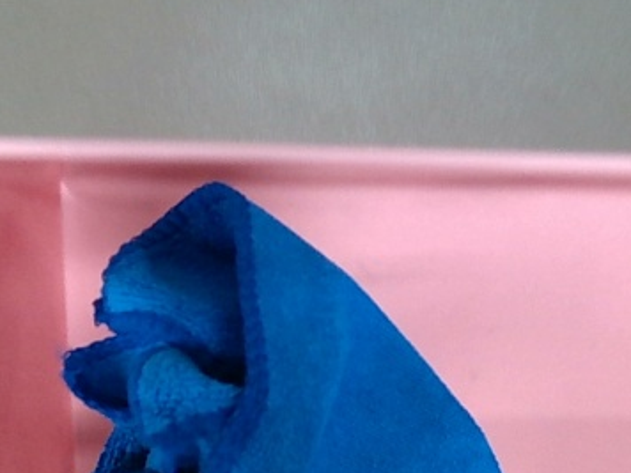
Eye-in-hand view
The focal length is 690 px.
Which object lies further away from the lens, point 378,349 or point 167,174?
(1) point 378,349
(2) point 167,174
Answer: (2) point 167,174
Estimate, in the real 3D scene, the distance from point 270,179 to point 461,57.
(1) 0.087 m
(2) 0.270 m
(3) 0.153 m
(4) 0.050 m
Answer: (1) 0.087 m
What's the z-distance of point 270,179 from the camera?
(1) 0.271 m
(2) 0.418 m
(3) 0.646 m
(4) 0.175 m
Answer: (1) 0.271 m
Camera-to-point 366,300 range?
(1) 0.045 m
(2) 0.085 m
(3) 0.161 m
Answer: (3) 0.161 m
